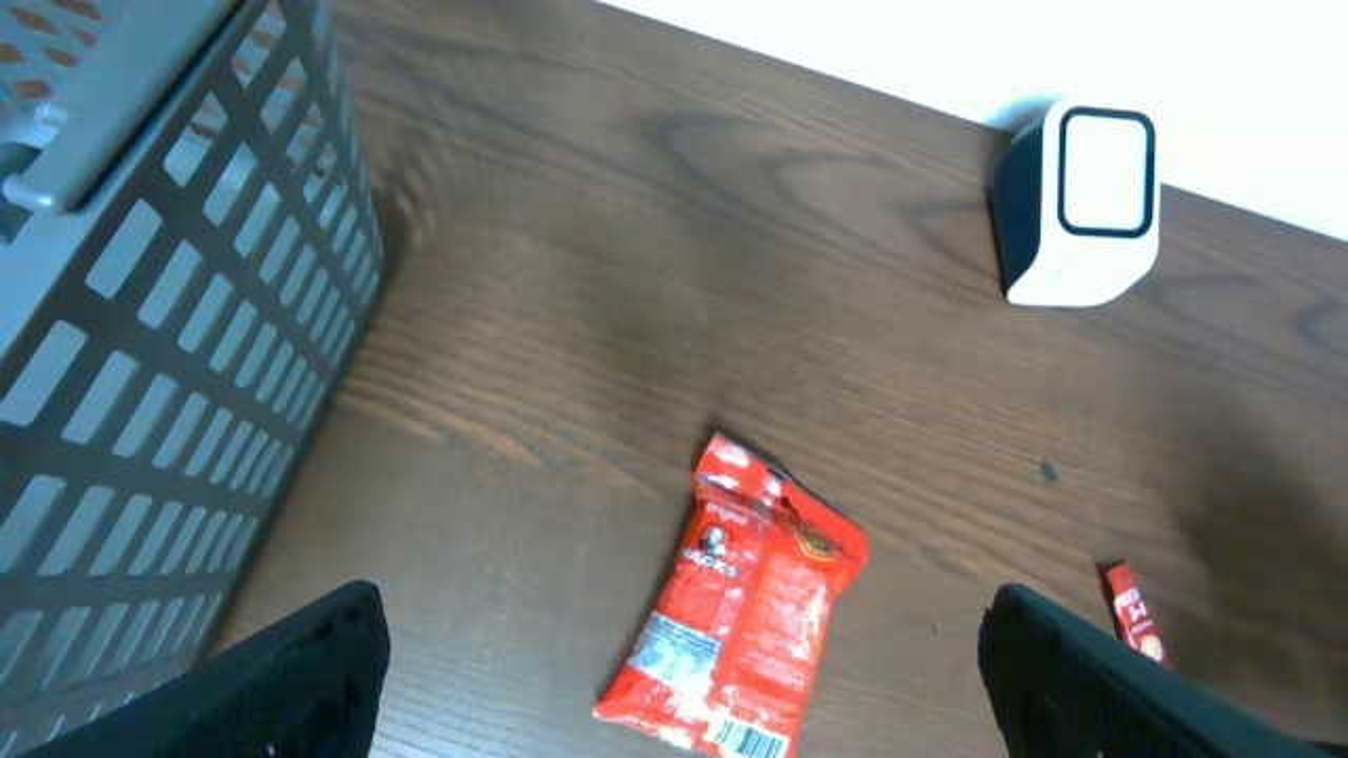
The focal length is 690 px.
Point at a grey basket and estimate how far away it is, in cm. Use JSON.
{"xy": [194, 253], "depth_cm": 20.8}
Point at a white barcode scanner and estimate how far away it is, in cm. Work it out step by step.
Location: (1075, 182)
Edge pixels: (1074, 102), (1074, 306)
Size in the image = 306 - 102 = 204 px
Actual size ≈ 14.0 cm
Depth = focal length × actual size / size in the image = 690 × 14.0 / 204 = 47.4 cm
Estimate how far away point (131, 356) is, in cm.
18.8
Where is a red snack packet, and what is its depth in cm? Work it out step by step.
Location: (712, 683)
Edge pixels: (671, 581), (822, 646)
Size in the image = √((822 - 671)² + (646 - 581)²) = 164 px
Actual size ≈ 9.1 cm
Depth = focal length × actual size / size in the image = 690 × 9.1 / 164 = 38.3 cm
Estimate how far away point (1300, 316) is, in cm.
53.9
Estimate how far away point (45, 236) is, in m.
0.151
